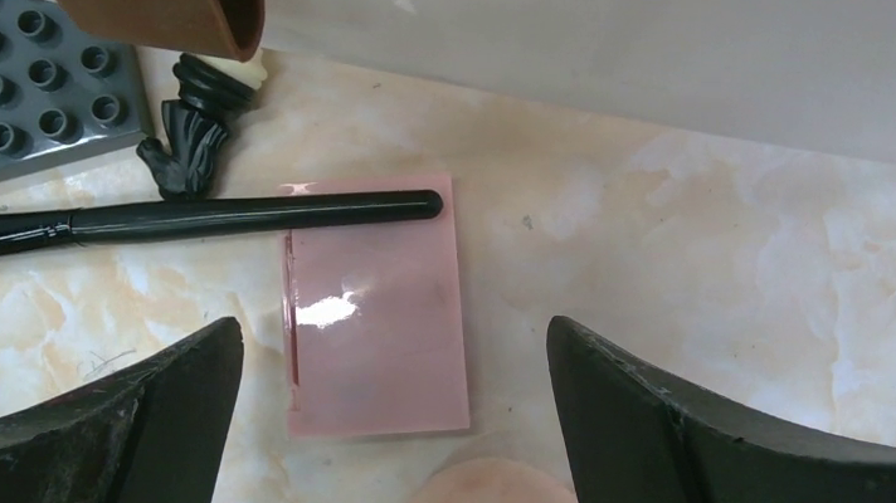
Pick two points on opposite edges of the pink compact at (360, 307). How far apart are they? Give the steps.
Physical size ~ 5.1 cm
Edge pixels: (284, 312), (460, 301)
Size in the image = sqrt((460 - 284)**2 + (312 - 301)**2) = 176 px
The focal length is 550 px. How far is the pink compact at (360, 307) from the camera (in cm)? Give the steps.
Distance = focal length * physical size / size in the image = 550 * 5.1 / 176 = 15.9 cm
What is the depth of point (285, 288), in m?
0.162
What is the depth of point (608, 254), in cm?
16.6
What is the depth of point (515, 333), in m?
0.164
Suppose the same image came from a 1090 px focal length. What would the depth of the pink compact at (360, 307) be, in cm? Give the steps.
Distance = focal length * physical size / size in the image = 1090 * 5.1 / 176 = 31.6 cm
